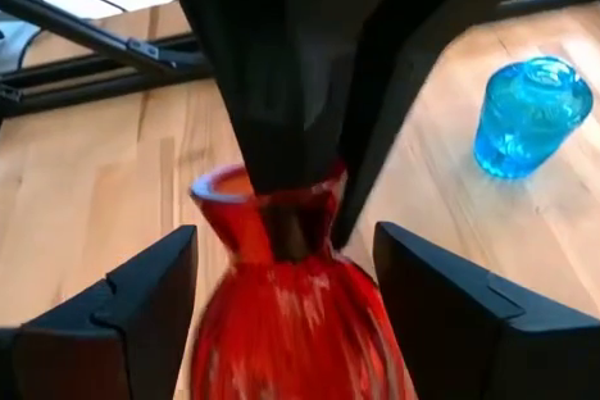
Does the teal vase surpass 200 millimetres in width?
No.
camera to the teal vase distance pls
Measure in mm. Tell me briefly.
The teal vase has a depth from the camera of 306 millimetres.
